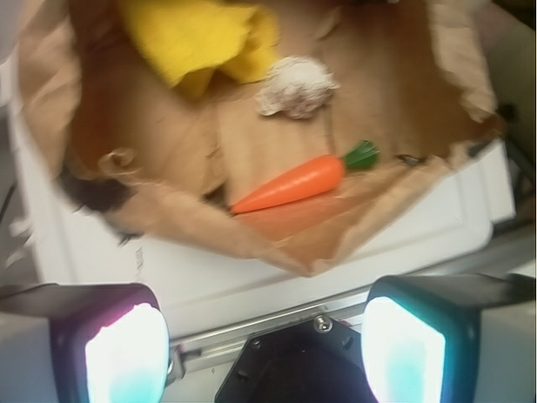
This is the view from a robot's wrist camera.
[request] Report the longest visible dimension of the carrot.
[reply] 0.096 m.
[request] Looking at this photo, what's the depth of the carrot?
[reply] 0.234 m.
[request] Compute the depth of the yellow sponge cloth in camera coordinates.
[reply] 0.198 m.
